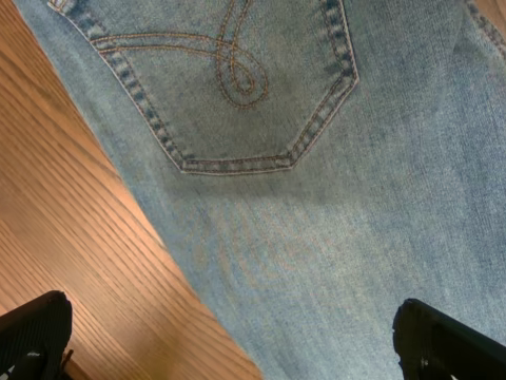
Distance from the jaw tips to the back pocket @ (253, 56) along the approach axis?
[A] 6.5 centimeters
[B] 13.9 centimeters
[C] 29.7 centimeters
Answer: [B]
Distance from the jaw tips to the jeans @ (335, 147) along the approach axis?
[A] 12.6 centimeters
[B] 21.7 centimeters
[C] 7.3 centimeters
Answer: [A]
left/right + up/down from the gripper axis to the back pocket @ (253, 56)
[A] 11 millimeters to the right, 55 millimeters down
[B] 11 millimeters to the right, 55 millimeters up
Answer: [B]
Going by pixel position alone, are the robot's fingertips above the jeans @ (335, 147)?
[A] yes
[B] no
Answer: [B]
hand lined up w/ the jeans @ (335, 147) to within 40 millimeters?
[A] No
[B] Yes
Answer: [A]
